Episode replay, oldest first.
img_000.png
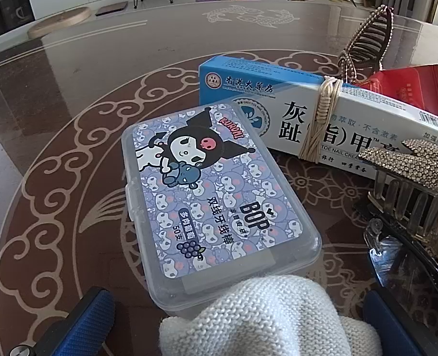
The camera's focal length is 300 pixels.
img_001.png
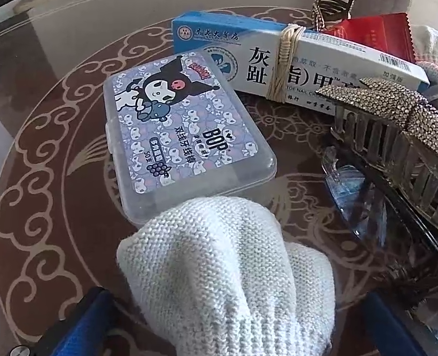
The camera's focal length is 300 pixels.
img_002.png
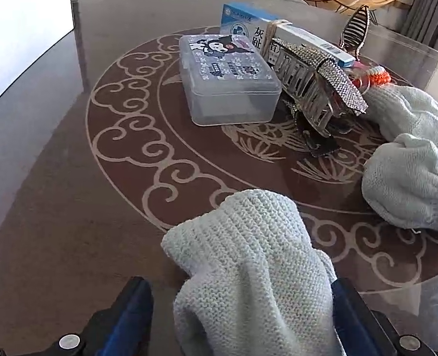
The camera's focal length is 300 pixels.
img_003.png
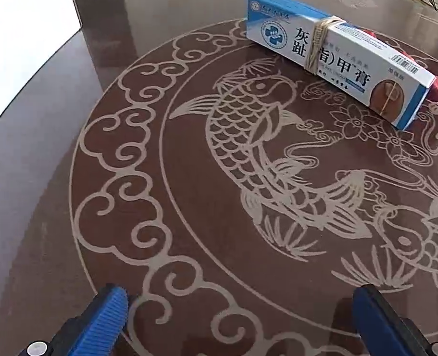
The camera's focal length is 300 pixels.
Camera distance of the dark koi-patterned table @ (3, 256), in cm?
13.5 cm
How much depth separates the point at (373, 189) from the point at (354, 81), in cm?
3.2 cm
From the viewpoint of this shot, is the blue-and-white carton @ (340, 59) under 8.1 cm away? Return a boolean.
false
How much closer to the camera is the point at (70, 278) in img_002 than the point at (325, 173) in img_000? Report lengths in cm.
3.1 cm
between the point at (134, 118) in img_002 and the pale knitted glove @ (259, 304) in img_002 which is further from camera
the point at (134, 118) in img_002
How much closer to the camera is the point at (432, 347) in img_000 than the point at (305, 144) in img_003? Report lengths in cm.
10.6 cm
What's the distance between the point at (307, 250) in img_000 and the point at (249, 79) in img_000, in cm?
9.6 cm
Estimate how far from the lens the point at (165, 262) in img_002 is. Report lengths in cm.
13.8 cm
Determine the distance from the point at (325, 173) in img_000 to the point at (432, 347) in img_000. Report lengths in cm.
11.1 cm
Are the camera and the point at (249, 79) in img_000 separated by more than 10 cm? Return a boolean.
true
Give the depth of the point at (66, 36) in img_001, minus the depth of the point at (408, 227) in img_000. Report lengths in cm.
14.9 cm
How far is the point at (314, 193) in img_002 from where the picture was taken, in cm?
17.4 cm
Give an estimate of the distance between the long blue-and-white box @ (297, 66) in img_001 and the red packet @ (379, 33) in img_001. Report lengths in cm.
6.2 cm
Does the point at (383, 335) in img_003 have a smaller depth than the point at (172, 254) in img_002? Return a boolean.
true
